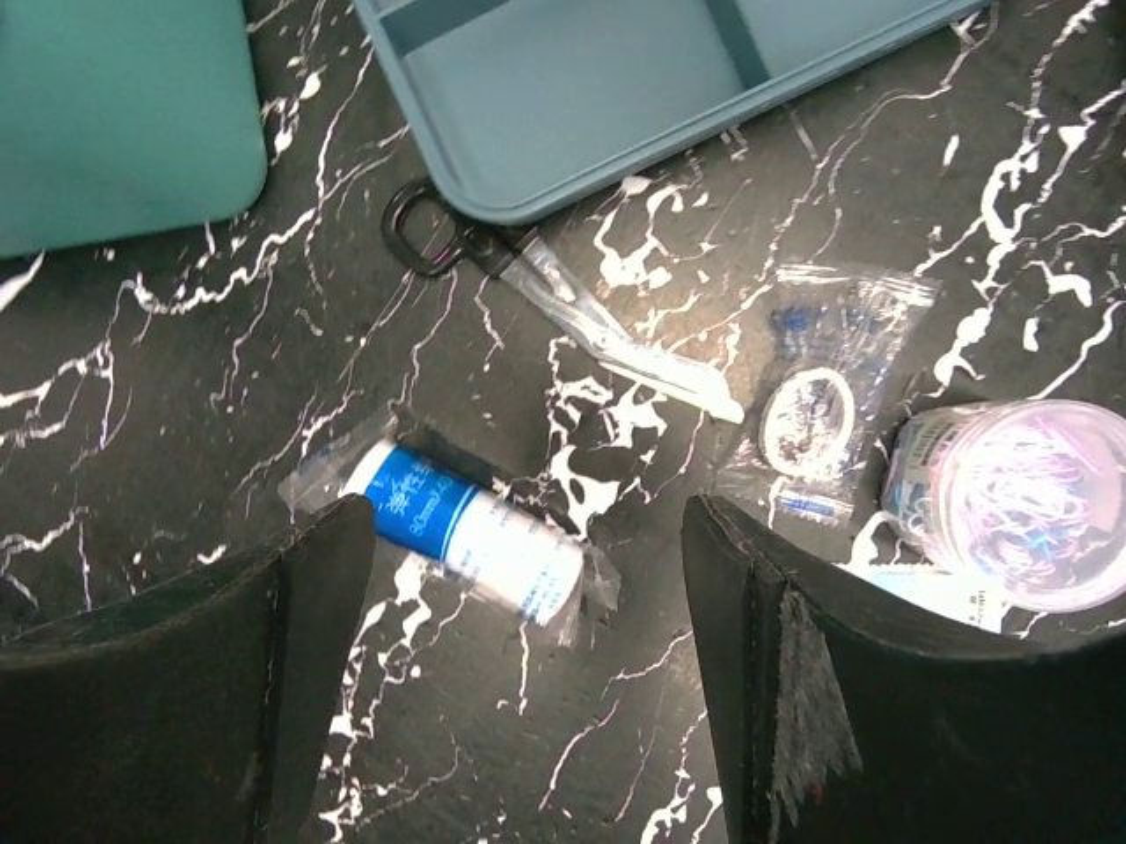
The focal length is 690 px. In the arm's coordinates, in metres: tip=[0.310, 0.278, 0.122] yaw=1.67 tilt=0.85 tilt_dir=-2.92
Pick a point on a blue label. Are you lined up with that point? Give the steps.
Blue label: at (419, 502)
Going straight down, the gripper lands at: (572, 464)
Offset right in the image: about -0.047 m
Offset up in the image: about -0.010 m
Image right, in the arm's axes = (cos(yaw), sin(yaw)) = (cos(1.67), sin(1.67)) = (-0.099, 0.995)
Image up, in the arm's axes = (-sin(yaw), cos(yaw)) = (-0.995, -0.099)
Move = offset right * image right + offset up * image up = -0.047 * (-0.099, 0.995) + (-0.010) * (-0.995, -0.099) = (0.015, -0.046) m
Goal = tip + move = (0.310, 0.278) + (0.015, -0.046) = (0.325, 0.232) m
Length of the move = sqrt(0.015^2 + (-0.046)^2) = 0.048 m
Lined up (within 0.02 m)? 0.048 >= 0.02, so no
